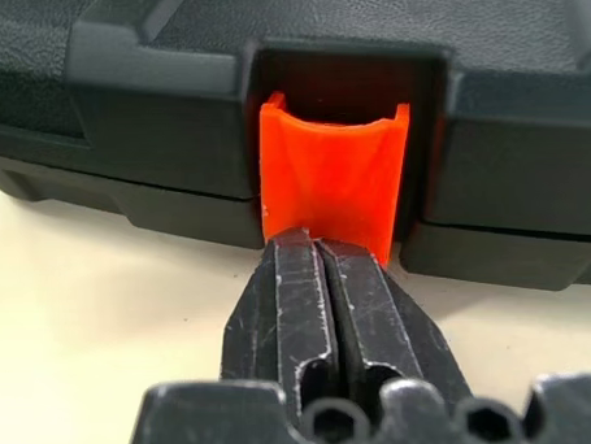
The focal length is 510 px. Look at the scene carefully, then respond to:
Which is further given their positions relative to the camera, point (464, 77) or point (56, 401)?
point (56, 401)

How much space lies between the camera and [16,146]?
0.116m

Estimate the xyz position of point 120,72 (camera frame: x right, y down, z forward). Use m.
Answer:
(-0.033, -0.028, 0.095)

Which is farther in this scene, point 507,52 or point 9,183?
point 9,183

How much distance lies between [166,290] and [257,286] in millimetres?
58

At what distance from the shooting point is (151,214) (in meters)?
0.128

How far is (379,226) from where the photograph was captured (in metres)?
0.097

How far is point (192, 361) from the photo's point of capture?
4.63 inches

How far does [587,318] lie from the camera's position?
0.118 metres

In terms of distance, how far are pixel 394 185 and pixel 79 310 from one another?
0.279 feet

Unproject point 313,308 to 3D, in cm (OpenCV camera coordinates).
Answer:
(0.2, 1.1, 6.8)

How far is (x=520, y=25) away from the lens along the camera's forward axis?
0.299ft

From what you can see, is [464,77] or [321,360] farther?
[464,77]

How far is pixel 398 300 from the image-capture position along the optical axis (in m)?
0.074

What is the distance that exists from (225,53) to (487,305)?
0.081 meters

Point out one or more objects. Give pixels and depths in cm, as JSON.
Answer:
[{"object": "small orange latch", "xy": [331, 174], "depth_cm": 9.1}]

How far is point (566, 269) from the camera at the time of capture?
0.112 m

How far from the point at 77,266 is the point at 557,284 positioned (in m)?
0.120
